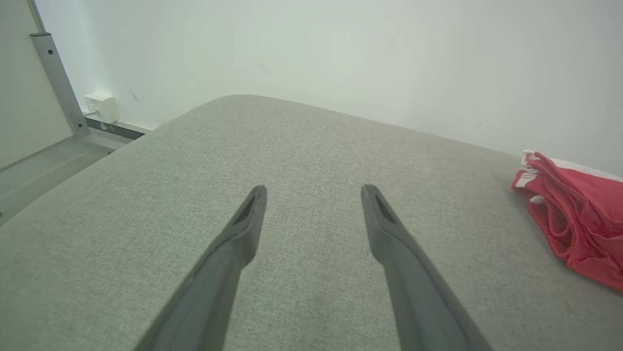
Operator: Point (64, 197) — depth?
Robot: Approximately 22.4 cm.
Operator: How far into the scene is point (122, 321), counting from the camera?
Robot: Approximately 15.1 cm.
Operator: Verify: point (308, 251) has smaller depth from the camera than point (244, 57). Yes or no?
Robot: Yes.
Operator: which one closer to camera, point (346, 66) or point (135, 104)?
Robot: Point (346, 66).
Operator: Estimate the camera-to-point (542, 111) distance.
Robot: Approximately 53.6 cm.
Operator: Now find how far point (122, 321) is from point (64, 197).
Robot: Approximately 16.2 cm.
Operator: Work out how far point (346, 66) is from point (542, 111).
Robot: Approximately 48.2 cm.
